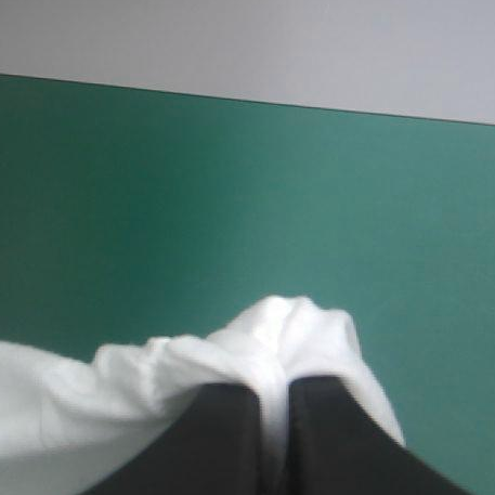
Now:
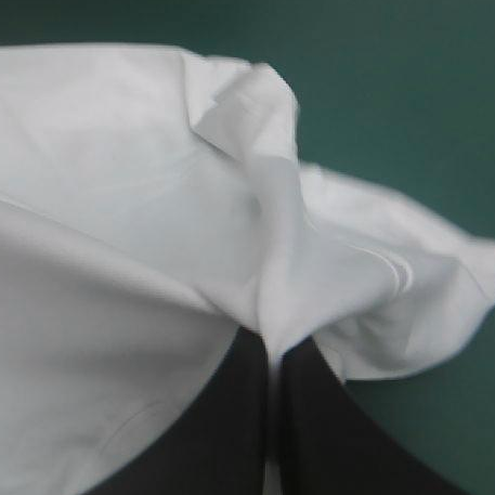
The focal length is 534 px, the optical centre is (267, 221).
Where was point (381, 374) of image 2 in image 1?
hidden
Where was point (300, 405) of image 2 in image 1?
on the gripper
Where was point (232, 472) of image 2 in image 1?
on the gripper
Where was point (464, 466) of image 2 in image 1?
out of view
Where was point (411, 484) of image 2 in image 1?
on the gripper
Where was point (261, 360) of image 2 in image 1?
on the gripper
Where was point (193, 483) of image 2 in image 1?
on the gripper
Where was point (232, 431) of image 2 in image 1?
on the gripper
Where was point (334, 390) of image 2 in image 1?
on the gripper
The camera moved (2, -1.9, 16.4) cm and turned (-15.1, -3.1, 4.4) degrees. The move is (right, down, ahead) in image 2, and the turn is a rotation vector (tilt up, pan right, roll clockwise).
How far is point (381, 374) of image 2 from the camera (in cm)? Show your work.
Match in image 1: hidden, so can't triangulate
Depth by eye ≈ 30.0 cm
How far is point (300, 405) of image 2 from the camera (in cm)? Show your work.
Match in image 1: it moves with the camera, so can't triangulate
Depth by eye ≈ 8.5 cm
